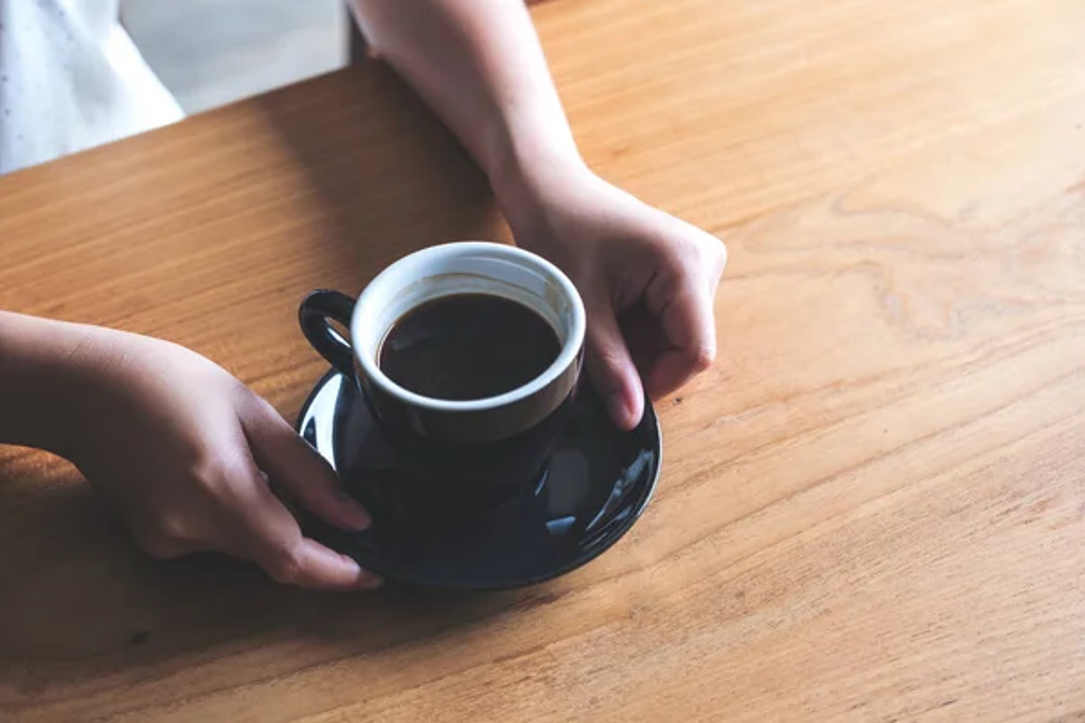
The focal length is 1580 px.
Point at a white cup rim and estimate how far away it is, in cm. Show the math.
Position in the image: (451, 253)
Edge pixels: (351, 338), (584, 315)
Apparent size = sqrt((584 - 351)^2 + (338 - 315)^2) = 234 px
True size: about 8.7 cm
Distance from the camera = focal length * true size / apparent size = 1580 * 8.7 / 234 = 58.7 cm
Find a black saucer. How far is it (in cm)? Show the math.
Position in the image: (494, 537)
Edge pixels: (302, 519), (646, 505)
Apparent size = sqrt((646 - 302)^2 + (519 - 505)^2) = 344 px
True size: about 13.8 cm
Distance from the camera = focal length * true size / apparent size = 1580 * 13.8 / 344 = 63.4 cm
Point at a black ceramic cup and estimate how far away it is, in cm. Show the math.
Position in the image: (458, 427)
Edge pixels: (396, 264), (523, 488)
Apparent size = sqrt((523 - 396)^2 + (488 - 264)^2) = 257 px
True size: about 9.8 cm
Distance from the camera = focal length * true size / apparent size = 1580 * 9.8 / 257 = 60.2 cm
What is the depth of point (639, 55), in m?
0.82
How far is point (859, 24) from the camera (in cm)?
83.5
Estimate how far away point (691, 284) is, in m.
0.68
